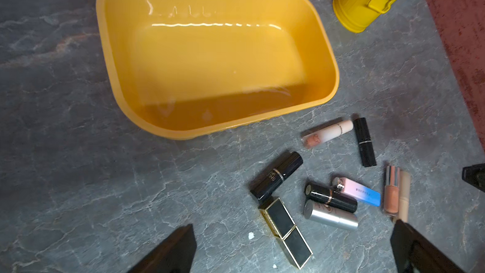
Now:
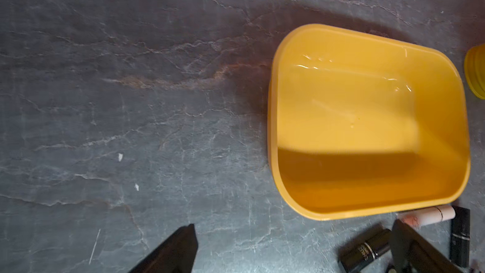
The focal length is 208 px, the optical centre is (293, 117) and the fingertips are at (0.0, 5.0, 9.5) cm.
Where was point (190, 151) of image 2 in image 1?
[39, 129]
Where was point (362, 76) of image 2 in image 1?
[233, 26]
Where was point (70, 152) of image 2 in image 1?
out of view
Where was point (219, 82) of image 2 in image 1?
[64, 54]
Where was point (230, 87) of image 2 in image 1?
[80, 57]
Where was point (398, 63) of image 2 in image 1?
[258, 5]
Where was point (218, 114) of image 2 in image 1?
[70, 86]
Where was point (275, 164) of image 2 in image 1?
[125, 106]
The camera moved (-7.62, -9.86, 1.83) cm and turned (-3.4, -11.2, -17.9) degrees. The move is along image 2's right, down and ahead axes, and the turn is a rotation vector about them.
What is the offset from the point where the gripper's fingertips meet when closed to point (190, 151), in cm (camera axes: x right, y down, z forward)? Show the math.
Match in image 1: (39, 129)
Lens distortion: small
With the camera's turn undone = (39, 129) rotated by (3.4, 11.2, 17.9) degrees = (128, 56)
Shift in y = 56 - 151 = -95 px
Pixels from centre = 56 - 117 = -61 px
Depth = (focal length * move down - pixels from centre * move ahead) / shift = (208 * (-9.86) - (-61) * 1.83) / (-95) = (-2050.88 - (-111.63)) / (-95) = -1939.25 / (-95) = 20.4 cm
Right of the camera = (x - centre x) * depth / focal length = (190 - 293) * 20.4 / 208 = -10.1 cm
Down from the camera = (y - centre y) * depth / focal length = (151 - 117) * 20.4 / 208 = 3.3 cm
From the fingertips = (right, down, depth) - fingertips = (-10.1, 3.3, 20.4) - (0.0, 5.0, 9.5) = (-10.1, -1.7, 10.9) cm
Is that point where the fingertips would close? no
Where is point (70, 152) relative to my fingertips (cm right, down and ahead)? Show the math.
Match in image 1: out of view, so can't triangulate
Depth by eye: about 17.5 cm
Right of the camera = (x - centre x) * depth / focal length = (70 - 293) * 17.5 / 208 = -18.8 cm
Down from the camera = (y - centre y) * depth / focal length = (152 - 117) * 17.5 / 208 = 2.9 cm
From the fingertips = (right, down, depth) - fingertips = (-18.8, 2.9, 17.5) - (0.0, 5.0, 9.5) = (-18.8, -2.1, 8.0) cm
Is that point where the fingertips would close? no
